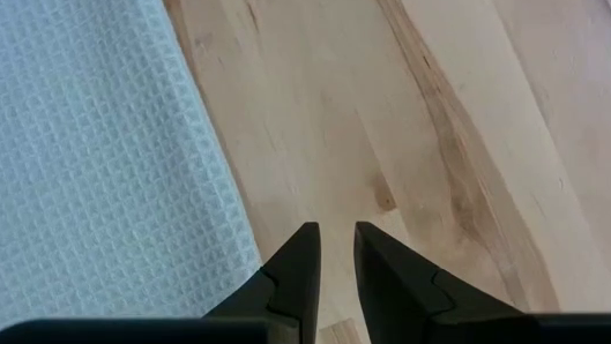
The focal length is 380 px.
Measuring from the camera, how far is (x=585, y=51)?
19.6 cm

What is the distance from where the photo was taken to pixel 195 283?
19.4cm

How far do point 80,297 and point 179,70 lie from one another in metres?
0.130

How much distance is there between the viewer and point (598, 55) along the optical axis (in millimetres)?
196

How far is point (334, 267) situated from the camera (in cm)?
19.4

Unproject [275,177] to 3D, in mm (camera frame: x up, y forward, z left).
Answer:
(-3, 197, 16)

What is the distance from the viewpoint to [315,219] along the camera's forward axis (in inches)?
7.70

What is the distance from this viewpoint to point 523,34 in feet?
0.648

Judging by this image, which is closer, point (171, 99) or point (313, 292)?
point (313, 292)

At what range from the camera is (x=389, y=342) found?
7.7 cm

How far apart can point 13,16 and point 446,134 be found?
9.47 inches

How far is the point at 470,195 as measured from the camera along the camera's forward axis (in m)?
0.194

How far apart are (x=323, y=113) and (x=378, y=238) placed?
0.377 feet

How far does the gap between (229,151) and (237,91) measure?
0.105 feet

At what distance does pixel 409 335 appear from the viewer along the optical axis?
0.215 ft

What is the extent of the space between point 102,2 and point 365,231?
0.640 ft

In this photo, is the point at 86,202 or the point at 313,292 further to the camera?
the point at 86,202

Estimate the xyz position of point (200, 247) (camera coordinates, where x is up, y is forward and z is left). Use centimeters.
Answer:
(-3.9, 19.5, 5.5)

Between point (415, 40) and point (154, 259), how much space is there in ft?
0.585

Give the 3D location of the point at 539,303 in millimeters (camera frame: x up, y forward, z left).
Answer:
(-68, 191, -121)

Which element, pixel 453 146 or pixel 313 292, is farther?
pixel 453 146
